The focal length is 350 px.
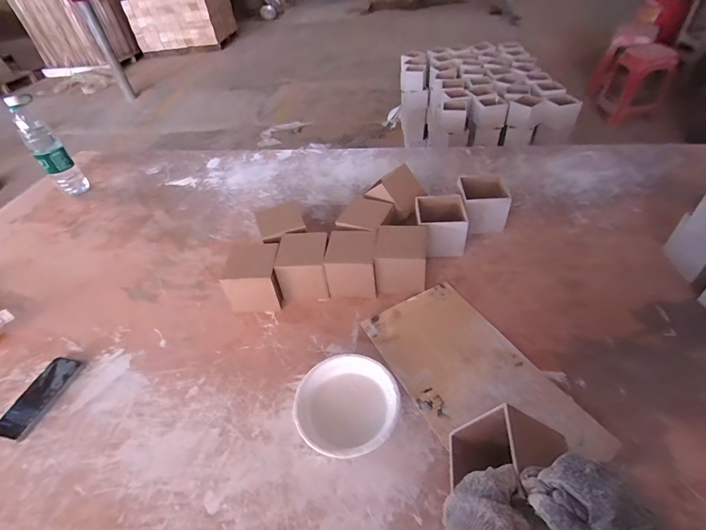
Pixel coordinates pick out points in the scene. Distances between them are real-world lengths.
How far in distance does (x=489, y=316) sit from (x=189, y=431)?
2.006ft

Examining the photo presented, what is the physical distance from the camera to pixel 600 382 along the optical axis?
0.620 metres

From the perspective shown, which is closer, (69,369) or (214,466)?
(214,466)

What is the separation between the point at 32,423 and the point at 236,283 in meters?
0.441

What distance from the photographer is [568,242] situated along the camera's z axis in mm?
856

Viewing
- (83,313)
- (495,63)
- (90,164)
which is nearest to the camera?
(83,313)

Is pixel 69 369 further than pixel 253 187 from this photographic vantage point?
No

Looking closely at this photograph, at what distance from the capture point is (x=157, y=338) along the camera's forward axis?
0.777 metres

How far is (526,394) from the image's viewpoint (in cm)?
60.7

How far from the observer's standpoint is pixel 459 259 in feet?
2.811

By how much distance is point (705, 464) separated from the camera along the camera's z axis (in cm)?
51.3

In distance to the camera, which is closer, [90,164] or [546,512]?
[546,512]

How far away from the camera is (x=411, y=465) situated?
0.557 m

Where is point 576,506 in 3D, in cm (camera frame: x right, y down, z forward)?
(21.9, 23.7, 34.6)

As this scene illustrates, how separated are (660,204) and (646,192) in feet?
0.184

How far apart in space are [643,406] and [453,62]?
7.047 feet

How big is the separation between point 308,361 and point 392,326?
0.184 meters

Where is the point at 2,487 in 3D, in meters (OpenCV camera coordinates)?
(-0.576, 0.366, 0.580)

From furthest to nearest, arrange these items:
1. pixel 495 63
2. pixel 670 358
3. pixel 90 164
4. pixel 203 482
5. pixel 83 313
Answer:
1. pixel 495 63
2. pixel 90 164
3. pixel 83 313
4. pixel 670 358
5. pixel 203 482

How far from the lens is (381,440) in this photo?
53.6 cm

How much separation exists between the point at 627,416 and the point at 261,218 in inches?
31.90

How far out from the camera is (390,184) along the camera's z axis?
97.0 cm

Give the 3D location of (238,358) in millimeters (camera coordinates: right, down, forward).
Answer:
(-235, 192, 725)
